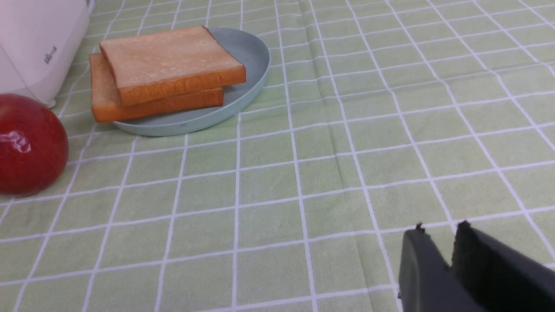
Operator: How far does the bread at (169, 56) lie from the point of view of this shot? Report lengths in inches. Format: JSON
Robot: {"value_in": 15.3}
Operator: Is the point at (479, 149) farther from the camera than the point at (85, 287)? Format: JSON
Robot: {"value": true}
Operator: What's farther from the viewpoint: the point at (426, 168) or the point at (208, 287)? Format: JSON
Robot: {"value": "point at (426, 168)"}
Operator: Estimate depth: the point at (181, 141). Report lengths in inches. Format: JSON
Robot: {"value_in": 14.2}
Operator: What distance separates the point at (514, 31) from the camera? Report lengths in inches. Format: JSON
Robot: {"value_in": 16.3}
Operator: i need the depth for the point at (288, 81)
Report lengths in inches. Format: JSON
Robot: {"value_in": 16.1}
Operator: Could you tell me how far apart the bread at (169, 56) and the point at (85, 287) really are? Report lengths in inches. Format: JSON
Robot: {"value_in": 9.0}
